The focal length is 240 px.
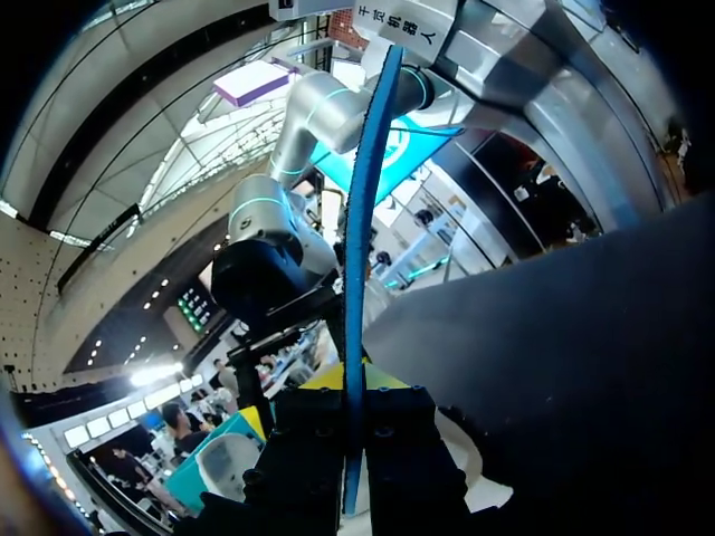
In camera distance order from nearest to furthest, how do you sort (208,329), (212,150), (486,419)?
(486,419) < (212,150) < (208,329)

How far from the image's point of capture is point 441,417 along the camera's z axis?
118mm

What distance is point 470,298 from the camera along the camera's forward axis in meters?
0.430

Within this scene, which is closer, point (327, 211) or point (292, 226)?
point (292, 226)

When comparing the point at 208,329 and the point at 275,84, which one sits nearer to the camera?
the point at 275,84

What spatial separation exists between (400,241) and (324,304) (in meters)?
4.816

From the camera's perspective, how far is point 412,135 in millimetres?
1339

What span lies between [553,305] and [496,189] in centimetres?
177.8

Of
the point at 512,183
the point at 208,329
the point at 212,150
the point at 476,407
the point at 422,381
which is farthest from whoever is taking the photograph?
the point at 208,329

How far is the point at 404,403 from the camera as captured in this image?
74 millimetres

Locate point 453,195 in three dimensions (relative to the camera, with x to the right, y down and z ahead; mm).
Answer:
(1263, -1006, 2762)

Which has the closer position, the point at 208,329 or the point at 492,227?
the point at 492,227

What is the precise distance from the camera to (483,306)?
0.364 m

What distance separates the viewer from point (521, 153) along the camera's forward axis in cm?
146.1

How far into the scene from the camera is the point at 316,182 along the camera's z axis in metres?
6.578

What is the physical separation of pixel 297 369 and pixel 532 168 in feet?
10.002

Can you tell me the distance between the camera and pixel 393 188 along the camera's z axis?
138.3cm

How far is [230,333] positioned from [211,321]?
705 millimetres

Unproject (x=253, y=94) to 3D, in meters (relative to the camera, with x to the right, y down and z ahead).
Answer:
(-0.947, -1.661, 1.565)

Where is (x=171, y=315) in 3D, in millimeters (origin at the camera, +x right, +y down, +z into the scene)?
(-5743, 1307, 5663)

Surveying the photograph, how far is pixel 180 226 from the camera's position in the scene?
469.2cm

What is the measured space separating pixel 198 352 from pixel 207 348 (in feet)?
1.107

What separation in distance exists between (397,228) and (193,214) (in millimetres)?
4944
